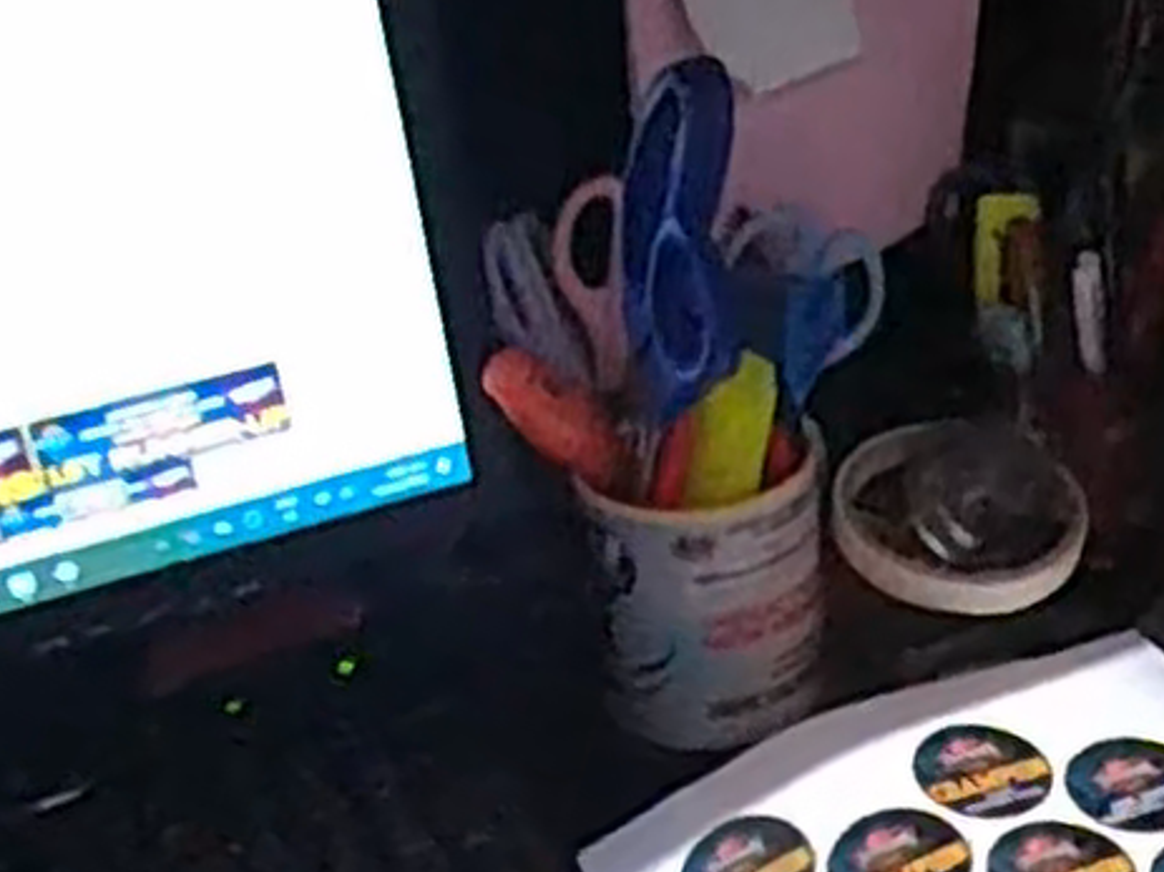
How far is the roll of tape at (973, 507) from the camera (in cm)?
61.2
